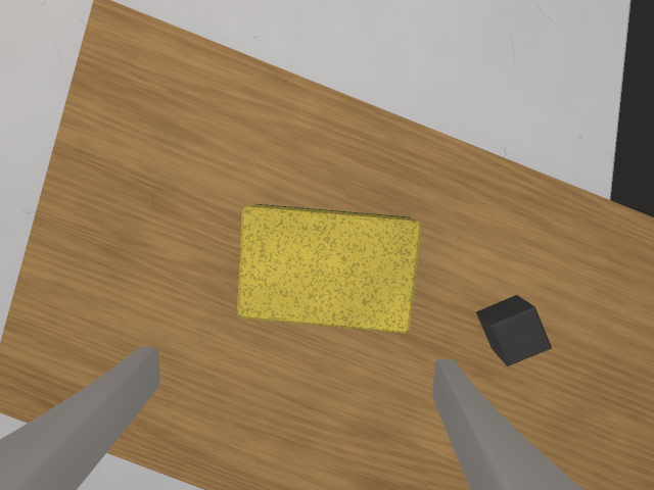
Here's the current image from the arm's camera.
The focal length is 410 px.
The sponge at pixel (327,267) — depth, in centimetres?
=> 25.5
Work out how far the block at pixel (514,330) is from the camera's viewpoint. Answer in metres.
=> 0.259
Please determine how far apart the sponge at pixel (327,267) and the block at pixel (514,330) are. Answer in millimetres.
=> 124
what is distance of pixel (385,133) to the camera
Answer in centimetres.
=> 27.2
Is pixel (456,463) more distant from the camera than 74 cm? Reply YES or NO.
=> NO
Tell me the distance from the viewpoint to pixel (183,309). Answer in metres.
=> 0.297
